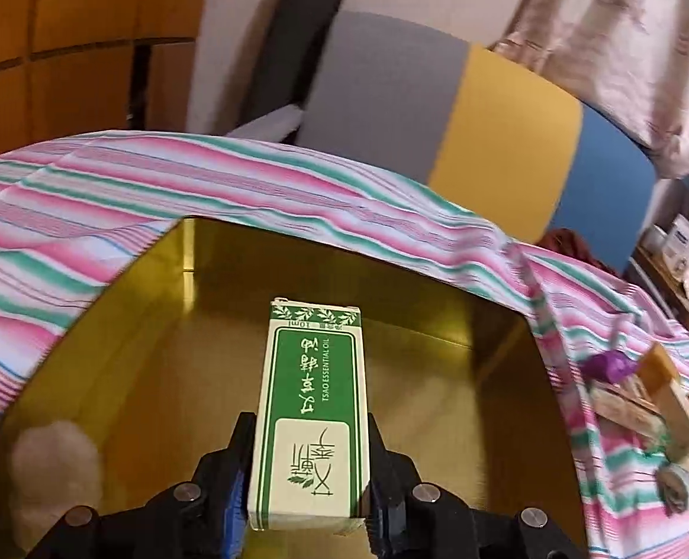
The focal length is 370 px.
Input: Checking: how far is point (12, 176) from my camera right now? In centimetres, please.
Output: 32.4 centimetres
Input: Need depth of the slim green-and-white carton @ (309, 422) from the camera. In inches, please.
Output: 3.5 inches
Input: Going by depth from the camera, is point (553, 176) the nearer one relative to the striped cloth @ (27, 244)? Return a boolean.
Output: False
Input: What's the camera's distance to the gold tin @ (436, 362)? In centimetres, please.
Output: 26.0 centimetres
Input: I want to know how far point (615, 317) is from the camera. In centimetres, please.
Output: 44.3 centimetres
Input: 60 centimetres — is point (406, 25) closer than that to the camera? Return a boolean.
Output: False
